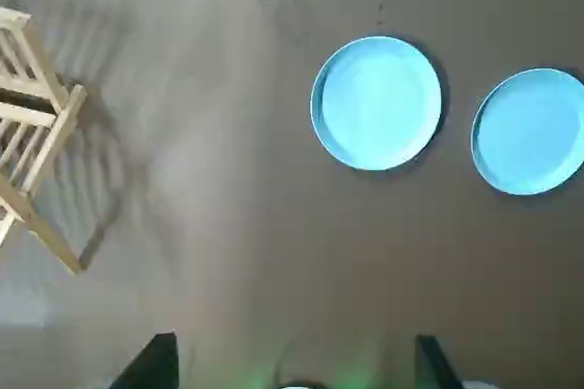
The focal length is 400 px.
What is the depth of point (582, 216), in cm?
64.4
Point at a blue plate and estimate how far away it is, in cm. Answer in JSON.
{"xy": [376, 98], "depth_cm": 58.3}
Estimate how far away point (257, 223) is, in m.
0.64
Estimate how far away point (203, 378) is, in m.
0.71
